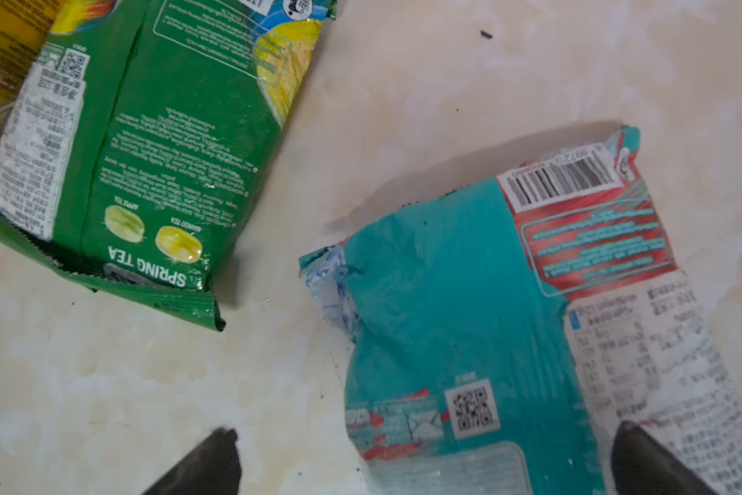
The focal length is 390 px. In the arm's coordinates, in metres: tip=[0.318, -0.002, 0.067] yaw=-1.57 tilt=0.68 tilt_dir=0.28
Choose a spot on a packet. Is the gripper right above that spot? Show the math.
Packet: at (514, 303)
Spot straight below the gripper: (423, 437)
Offset right in the picture ~ 0.024 m
Offset up in the picture ~ 0.032 m
Picture right, in the arm's axes = (cos(yaw), sin(yaw)) = (cos(-1.57), sin(-1.57)) = (0.001, -1.000)
Picture up, in the arm's axes = (-sin(yaw), cos(yaw)) = (1.000, 0.001)
Move = offset right * picture right + offset up * picture up = 0.024 * (0.001, -1.000) + 0.032 * (1.000, 0.001) = (0.032, -0.024) m
New position = tip + move = (0.318, -0.002) + (0.032, -0.024) = (0.350, -0.026) m
Distance to move = sqrt(0.032**2 + (-0.024)**2) = 0.040 m
Lined up (within 0.02 m)? 0.040 >= 0.02, so no
